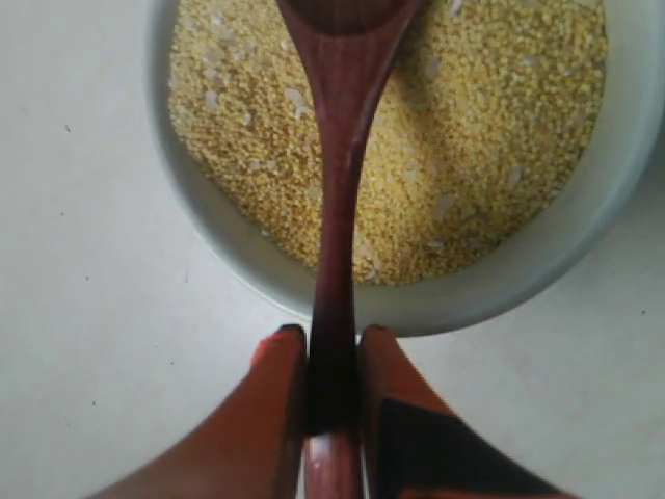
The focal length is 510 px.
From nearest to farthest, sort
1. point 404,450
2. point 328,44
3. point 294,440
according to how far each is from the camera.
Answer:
point 404,450 < point 294,440 < point 328,44

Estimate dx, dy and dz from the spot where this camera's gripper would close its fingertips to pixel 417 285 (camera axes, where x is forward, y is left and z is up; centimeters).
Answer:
(1.5, -2.1, 1.6)

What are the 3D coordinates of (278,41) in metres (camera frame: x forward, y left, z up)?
(0.136, 0.014, 0.049)

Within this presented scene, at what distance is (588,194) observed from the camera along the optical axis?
11.0 cm

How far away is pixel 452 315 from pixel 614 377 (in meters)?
0.078

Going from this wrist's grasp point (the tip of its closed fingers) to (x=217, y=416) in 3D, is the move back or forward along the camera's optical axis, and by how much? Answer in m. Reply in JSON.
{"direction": "back", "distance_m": 0.041}

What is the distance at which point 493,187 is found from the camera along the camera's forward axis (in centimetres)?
12.0

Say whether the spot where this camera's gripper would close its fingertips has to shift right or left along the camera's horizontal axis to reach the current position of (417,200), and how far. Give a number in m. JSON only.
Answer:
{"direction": "right", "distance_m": 0.021}

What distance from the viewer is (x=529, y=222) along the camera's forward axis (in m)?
0.122

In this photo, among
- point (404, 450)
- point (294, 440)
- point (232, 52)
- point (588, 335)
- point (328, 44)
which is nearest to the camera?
point (404, 450)

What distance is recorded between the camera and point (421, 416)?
0.079 metres

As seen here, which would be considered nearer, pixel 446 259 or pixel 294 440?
pixel 294 440

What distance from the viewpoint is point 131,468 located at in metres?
0.271

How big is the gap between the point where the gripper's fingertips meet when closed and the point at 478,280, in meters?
0.039

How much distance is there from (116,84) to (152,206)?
2.05 inches

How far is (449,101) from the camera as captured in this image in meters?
0.118

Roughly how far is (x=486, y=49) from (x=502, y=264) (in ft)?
0.160

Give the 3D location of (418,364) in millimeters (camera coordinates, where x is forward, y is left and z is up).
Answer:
(190, -32, -51)

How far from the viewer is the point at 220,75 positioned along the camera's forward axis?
0.464ft

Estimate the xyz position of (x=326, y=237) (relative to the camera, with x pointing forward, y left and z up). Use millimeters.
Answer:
(115, 1, -3)

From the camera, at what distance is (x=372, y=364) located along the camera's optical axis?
3.81 inches

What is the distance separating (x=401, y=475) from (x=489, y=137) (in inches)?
3.03

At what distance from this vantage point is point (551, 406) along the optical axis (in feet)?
0.573

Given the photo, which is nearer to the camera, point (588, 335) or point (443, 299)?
point (443, 299)

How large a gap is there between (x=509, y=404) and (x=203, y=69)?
149 millimetres

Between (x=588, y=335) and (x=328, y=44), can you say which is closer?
(x=328, y=44)
